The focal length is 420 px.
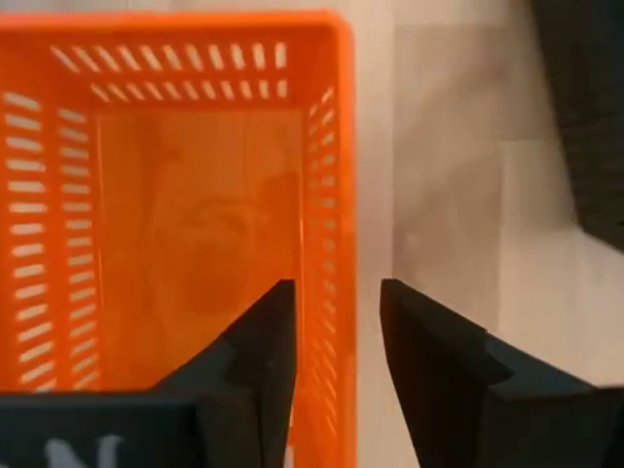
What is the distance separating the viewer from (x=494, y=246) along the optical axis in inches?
7.40

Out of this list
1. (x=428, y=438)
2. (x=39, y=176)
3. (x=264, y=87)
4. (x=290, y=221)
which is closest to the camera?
(x=428, y=438)

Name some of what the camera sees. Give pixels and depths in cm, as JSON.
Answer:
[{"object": "orange basket", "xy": [146, 195], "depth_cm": 17.4}]

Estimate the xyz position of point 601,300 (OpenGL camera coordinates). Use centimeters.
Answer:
(13.0, -3.0, -19.2)

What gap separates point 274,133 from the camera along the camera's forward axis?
0.577 ft

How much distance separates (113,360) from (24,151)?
0.094 meters

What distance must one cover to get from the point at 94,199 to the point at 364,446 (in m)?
0.159

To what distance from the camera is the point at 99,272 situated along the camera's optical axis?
0.569 feet

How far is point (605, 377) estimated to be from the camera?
0.194 metres

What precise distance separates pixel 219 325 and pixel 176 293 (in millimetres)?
23

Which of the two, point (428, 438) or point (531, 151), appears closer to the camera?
point (428, 438)

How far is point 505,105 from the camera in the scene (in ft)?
0.605

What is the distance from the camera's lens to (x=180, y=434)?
1.34 inches

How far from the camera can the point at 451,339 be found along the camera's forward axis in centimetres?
7.3

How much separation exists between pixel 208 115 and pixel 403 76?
0.278ft

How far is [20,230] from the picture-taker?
12.6 cm

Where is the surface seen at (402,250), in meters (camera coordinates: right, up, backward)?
(0.039, -0.007, -0.186)

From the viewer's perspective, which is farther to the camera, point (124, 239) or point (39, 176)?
point (124, 239)
